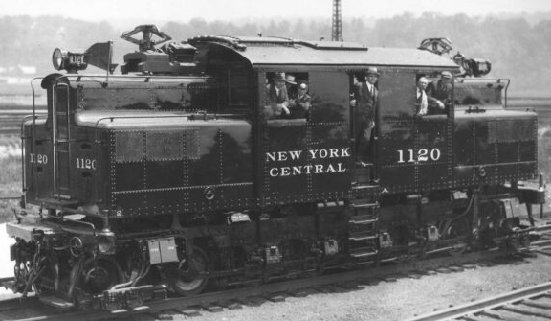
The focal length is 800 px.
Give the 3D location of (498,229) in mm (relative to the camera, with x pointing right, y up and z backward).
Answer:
(4061, -1252, -14527)

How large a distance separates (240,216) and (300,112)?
67.1 inches

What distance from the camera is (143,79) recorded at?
10.8 meters

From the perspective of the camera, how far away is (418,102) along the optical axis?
41.9 ft

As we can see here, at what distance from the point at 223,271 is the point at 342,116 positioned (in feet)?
9.40

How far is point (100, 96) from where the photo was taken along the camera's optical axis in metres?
10.4

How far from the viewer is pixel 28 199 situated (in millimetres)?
11469

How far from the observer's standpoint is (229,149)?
35.2 feet

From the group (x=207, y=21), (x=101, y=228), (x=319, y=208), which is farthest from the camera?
(x=207, y=21)

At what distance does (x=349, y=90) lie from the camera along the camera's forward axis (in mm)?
11923

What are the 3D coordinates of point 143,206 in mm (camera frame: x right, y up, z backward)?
(-1646, -571, -9919)

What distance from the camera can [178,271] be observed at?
10678 millimetres

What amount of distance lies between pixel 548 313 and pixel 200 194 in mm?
4688

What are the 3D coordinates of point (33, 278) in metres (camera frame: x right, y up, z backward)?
(-3.10, -1.51, -10.24)

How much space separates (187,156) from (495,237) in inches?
265

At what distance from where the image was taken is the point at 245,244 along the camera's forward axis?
11336 mm

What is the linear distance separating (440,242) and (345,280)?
2269 millimetres

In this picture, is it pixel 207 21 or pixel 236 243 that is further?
pixel 207 21

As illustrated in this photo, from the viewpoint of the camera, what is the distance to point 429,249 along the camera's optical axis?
13618 millimetres

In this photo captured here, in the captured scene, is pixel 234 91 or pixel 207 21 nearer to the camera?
pixel 234 91

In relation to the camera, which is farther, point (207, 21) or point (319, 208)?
point (207, 21)

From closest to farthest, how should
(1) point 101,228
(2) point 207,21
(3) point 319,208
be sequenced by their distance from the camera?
(1) point 101,228, (3) point 319,208, (2) point 207,21

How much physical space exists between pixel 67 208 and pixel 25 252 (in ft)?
2.88
